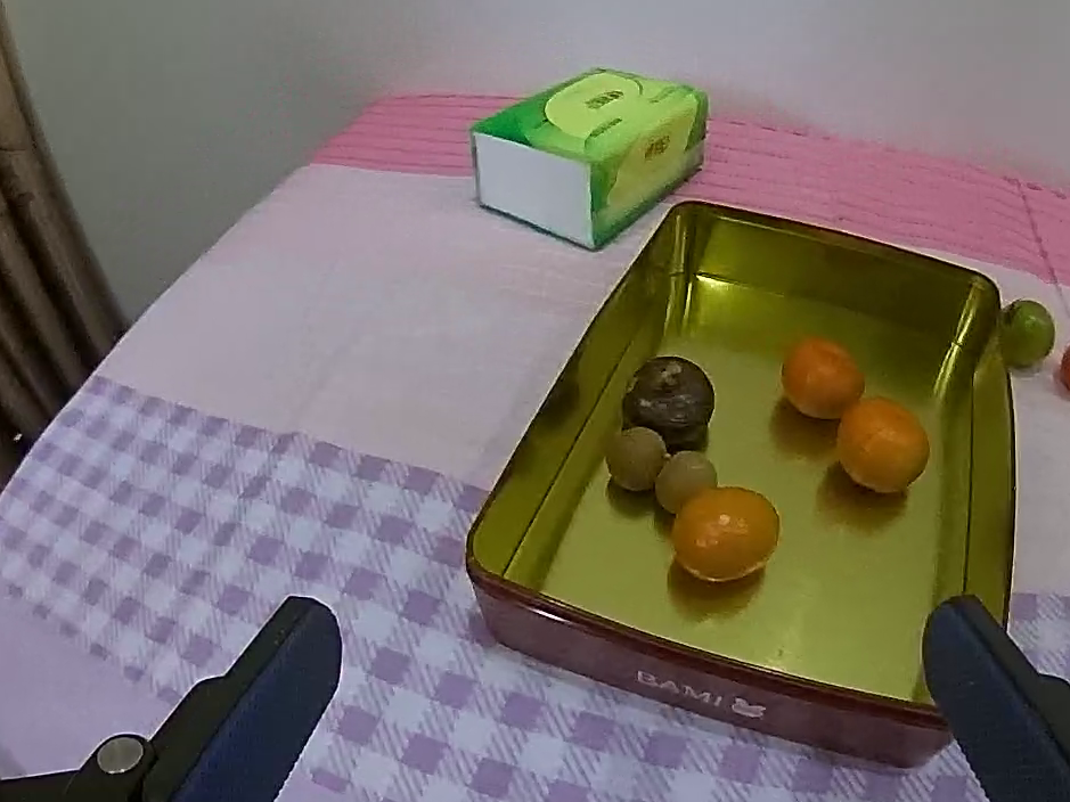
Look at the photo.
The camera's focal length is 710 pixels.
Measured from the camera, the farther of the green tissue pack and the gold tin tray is the green tissue pack.
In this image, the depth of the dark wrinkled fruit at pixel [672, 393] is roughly twelve inches.
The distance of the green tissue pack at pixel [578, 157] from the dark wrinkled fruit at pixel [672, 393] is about six inches.
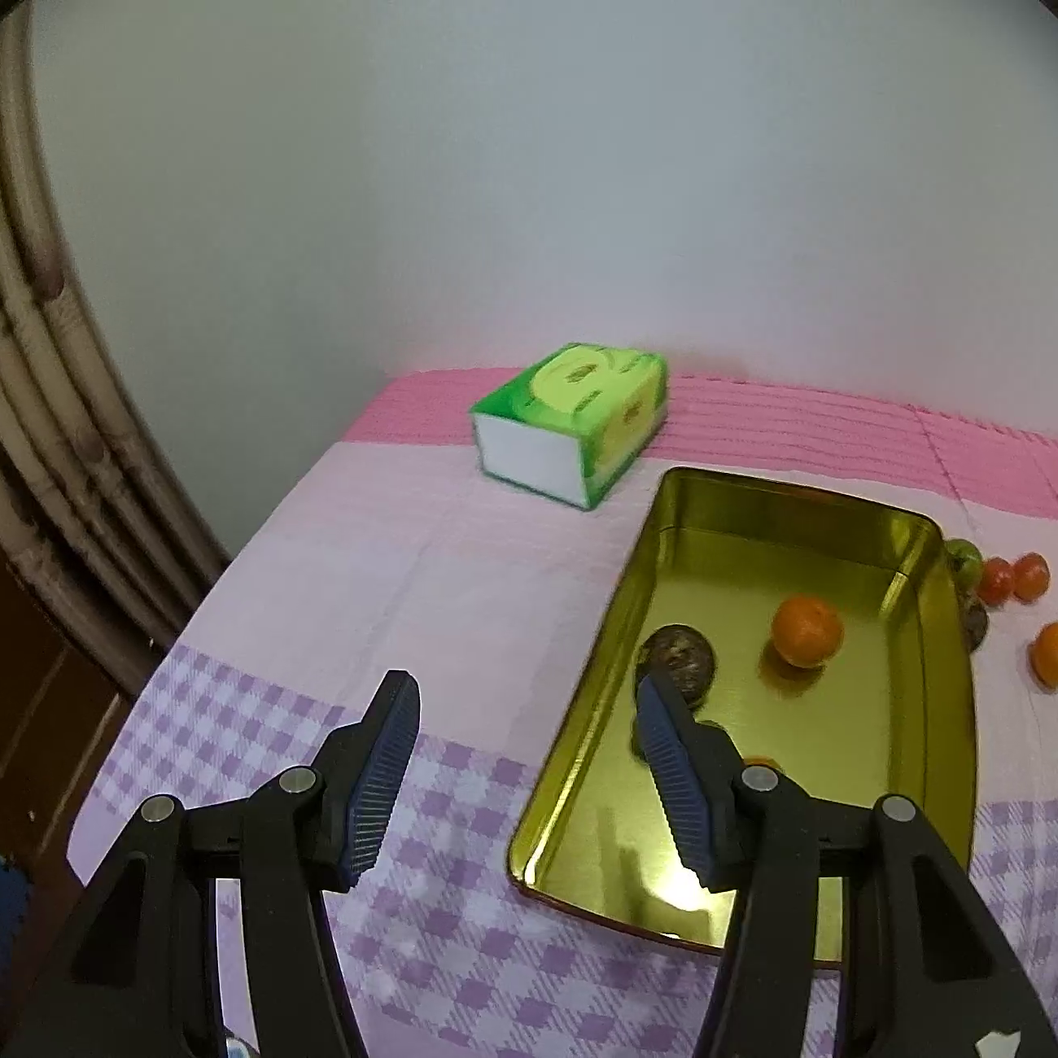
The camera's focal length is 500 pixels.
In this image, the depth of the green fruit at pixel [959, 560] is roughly nine inches.
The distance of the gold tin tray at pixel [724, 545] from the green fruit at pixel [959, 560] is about six inches.
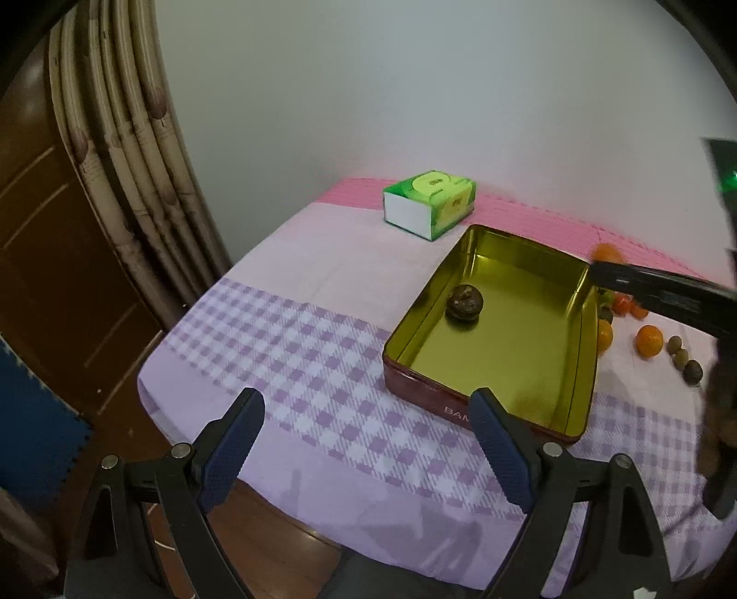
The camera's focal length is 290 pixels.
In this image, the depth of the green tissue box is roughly fourteen inches.
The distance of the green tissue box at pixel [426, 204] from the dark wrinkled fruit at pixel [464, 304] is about seven inches.
